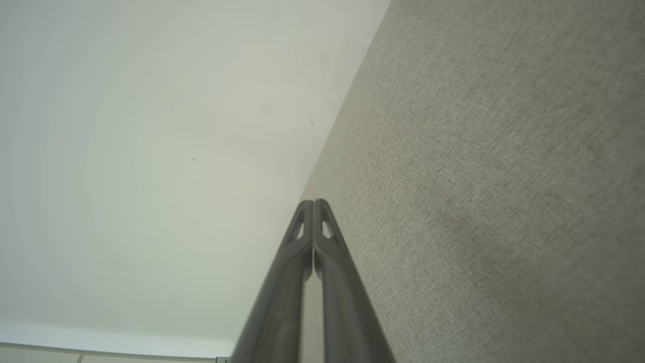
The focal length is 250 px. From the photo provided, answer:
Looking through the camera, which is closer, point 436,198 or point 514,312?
point 514,312

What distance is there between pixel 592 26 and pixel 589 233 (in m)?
0.105

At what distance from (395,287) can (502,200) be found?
0.096m

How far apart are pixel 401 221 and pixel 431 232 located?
1.34 inches

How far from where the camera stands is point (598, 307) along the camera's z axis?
9.0 centimetres

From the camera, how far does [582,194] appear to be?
0.103 meters

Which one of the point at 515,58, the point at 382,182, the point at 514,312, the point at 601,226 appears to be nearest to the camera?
the point at 601,226

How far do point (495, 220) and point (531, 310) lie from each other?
0.047 m

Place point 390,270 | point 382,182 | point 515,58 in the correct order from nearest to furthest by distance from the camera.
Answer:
point 515,58, point 390,270, point 382,182

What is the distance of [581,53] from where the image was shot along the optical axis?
11.7 cm

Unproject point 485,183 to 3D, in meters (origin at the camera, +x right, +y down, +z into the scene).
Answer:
(0.097, -0.010, 0.147)

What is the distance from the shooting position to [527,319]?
0.110 meters

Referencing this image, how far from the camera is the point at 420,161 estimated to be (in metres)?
0.204

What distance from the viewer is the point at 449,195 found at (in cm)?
16.8

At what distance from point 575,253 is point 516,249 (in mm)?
23

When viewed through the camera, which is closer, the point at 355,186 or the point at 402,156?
the point at 402,156

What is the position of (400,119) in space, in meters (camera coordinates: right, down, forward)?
(0.078, -0.082, 0.249)

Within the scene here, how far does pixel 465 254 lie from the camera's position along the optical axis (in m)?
0.146

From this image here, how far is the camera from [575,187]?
106 mm

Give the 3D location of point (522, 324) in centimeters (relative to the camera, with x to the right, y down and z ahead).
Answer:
(9.3, 5.8, 11.1)

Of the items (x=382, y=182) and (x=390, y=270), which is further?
(x=382, y=182)

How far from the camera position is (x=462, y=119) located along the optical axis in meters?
0.176

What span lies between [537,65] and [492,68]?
32 millimetres
